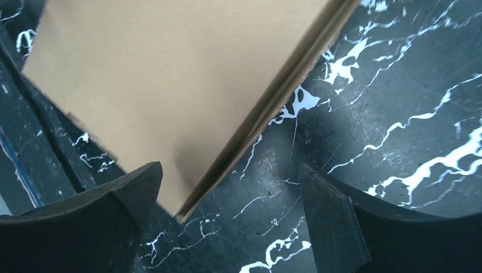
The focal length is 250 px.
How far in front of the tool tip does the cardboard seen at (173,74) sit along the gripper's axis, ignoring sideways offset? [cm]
Approximately 5.3 cm.
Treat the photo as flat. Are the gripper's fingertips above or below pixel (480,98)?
Below.
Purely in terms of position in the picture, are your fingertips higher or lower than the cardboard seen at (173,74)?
Lower.
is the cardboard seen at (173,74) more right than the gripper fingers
No.
